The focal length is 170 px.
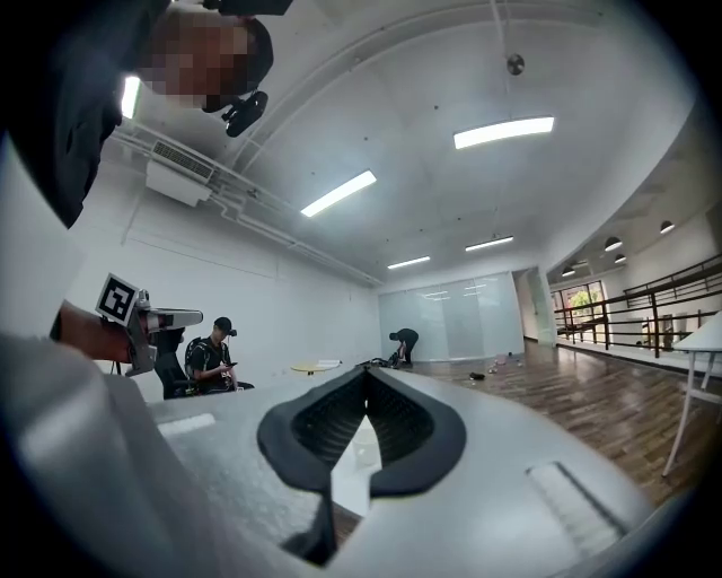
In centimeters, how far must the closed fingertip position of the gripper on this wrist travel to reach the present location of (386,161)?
294.8

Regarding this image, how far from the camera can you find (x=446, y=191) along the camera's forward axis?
9.375ft

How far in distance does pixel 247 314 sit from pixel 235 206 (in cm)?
161.7

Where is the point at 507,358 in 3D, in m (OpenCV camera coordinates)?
(3.320, 1.666, 3.191)

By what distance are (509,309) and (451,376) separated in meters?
2.467

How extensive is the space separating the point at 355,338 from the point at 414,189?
376.9cm

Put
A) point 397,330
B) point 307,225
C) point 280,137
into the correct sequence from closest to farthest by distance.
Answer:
1. point 280,137
2. point 307,225
3. point 397,330

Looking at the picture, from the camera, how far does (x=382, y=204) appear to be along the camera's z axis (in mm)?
3245

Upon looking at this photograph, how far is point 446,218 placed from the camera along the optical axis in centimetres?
368.2

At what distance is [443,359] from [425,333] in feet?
2.905

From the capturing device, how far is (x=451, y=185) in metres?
2.714

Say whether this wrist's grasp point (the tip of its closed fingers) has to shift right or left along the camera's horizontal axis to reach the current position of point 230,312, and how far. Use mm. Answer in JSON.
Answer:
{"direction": "left", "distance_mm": 2021}

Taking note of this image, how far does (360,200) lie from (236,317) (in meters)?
2.963

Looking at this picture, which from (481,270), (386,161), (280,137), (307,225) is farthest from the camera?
(481,270)

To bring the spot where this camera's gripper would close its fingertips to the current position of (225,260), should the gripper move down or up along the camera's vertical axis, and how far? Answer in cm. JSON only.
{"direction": "up", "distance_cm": 48.4}

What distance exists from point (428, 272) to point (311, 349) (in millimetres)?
3833

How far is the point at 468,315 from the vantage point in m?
4.184

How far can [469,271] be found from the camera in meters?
4.342

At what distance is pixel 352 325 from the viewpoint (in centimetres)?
446.1

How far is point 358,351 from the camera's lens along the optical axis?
14.594 ft

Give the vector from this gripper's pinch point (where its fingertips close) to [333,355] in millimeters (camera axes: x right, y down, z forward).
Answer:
(-750, 1480, 3605)

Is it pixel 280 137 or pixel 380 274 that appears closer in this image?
pixel 280 137

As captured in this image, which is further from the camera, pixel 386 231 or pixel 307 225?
pixel 386 231

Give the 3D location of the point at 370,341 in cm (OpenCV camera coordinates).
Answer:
(12.3, 161.0, 499.3)

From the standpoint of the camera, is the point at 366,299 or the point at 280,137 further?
the point at 366,299

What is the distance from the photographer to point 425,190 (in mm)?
2854

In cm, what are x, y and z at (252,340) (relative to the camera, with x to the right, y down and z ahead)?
(-179.8, 82.4, 233.0)
